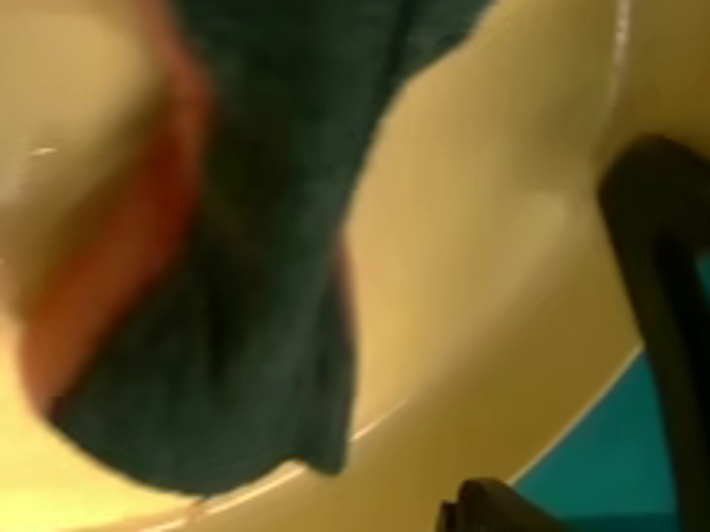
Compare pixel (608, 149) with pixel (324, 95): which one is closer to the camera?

Pixel (324, 95).

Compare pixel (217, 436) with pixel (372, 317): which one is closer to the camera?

Pixel (217, 436).

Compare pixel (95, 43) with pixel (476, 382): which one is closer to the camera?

Pixel (95, 43).

